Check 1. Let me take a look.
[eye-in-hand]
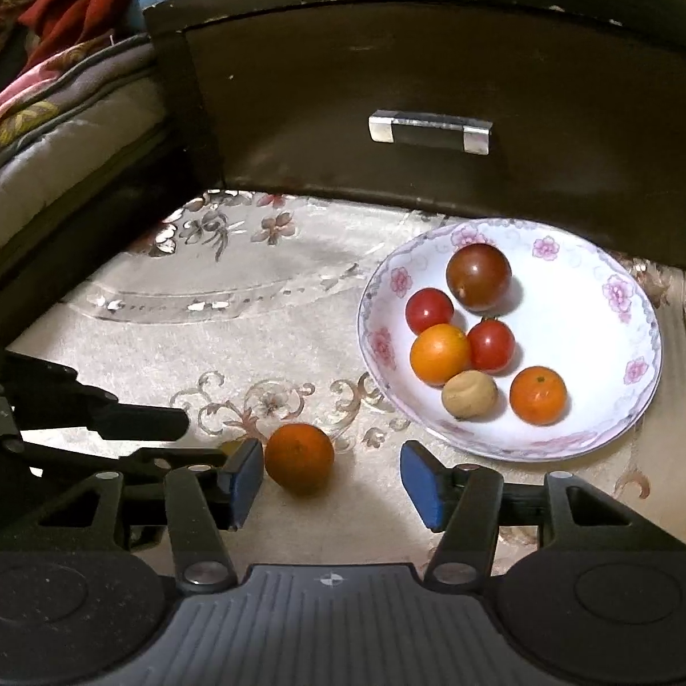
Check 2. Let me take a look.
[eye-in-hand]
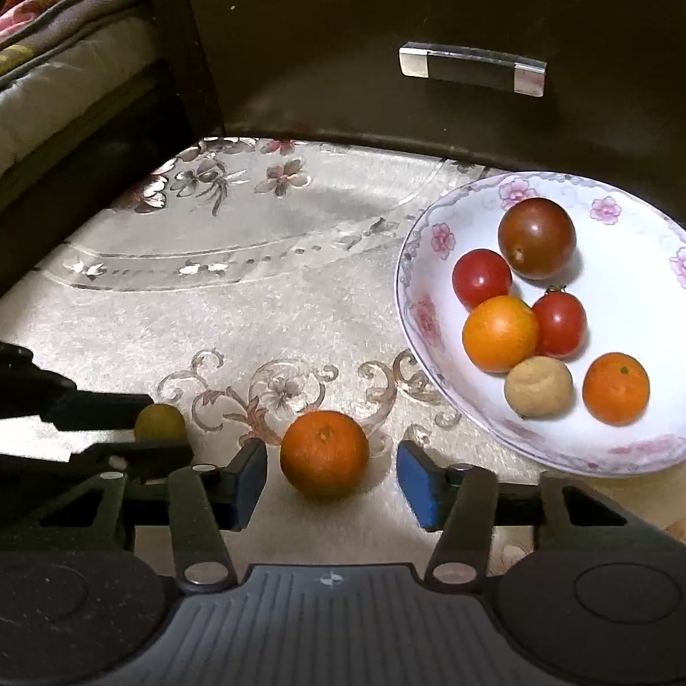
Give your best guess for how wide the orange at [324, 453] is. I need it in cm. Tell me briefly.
About 3.0 centimetres.
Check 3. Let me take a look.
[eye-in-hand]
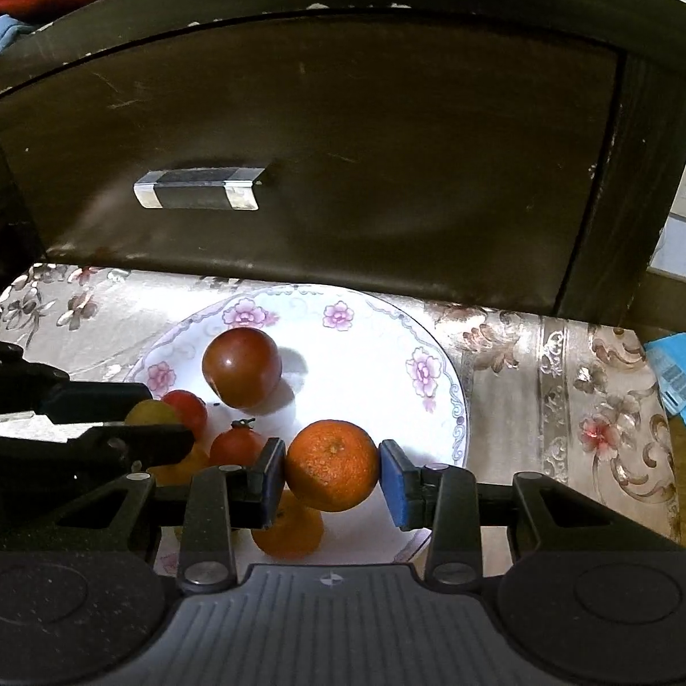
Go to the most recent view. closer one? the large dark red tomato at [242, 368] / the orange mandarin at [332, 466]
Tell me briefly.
the orange mandarin
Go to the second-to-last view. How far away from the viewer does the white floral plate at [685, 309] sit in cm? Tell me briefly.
Depth: 16.8 centimetres.
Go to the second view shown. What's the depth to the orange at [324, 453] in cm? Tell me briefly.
Its depth is about 13.2 centimetres.
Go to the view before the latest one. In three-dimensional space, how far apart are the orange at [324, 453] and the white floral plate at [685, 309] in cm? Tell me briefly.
Best guess: 20.1 centimetres.
